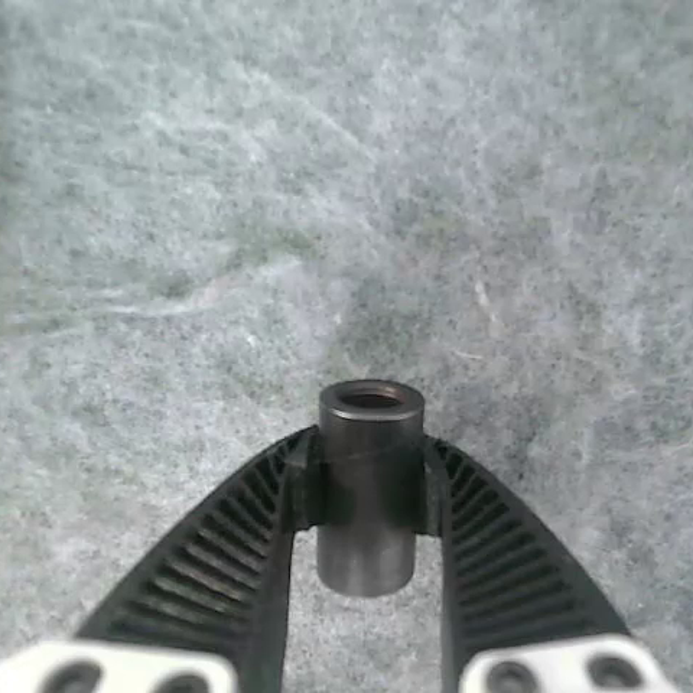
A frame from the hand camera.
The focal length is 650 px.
What would a ruler say the dark sleeve seen at 368,426 is, lengthwise? I need it in cm. No need to be exact. 4
